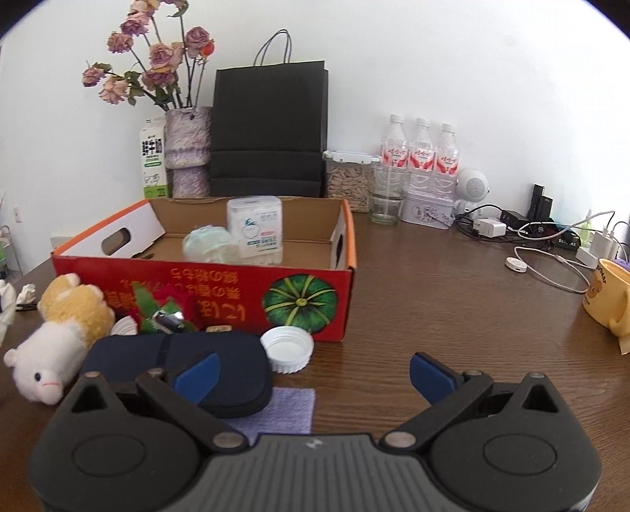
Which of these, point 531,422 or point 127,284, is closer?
point 531,422

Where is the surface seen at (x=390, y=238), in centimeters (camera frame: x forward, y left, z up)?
(47.9, -12.5, 7.7)

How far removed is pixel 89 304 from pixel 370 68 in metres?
0.693

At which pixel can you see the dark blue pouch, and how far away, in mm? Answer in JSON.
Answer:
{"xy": [177, 355], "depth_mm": 173}

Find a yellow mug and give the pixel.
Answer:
[606,295]

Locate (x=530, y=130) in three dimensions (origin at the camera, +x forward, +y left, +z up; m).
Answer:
(0.518, -0.548, 0.392)

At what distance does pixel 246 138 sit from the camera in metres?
0.556

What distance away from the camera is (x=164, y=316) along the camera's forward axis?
20.3cm

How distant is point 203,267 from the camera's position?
214mm

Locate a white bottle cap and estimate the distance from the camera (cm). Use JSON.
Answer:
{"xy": [286, 349], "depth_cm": 21.7}

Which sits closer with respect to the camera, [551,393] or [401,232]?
[551,393]

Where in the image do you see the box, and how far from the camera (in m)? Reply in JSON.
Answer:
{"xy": [236, 292], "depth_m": 0.224}

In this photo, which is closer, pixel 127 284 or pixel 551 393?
pixel 551 393

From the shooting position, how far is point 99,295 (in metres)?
0.203

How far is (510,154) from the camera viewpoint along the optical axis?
1.848 feet

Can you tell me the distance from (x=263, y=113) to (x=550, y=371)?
2.097ft

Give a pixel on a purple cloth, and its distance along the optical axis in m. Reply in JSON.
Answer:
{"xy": [284, 410], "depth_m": 0.179}

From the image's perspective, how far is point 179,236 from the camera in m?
0.442

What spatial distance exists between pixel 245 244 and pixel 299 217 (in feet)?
0.382

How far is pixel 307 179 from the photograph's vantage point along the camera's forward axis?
1.894ft

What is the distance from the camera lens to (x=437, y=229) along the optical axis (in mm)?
546

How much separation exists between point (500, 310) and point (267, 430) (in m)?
0.291
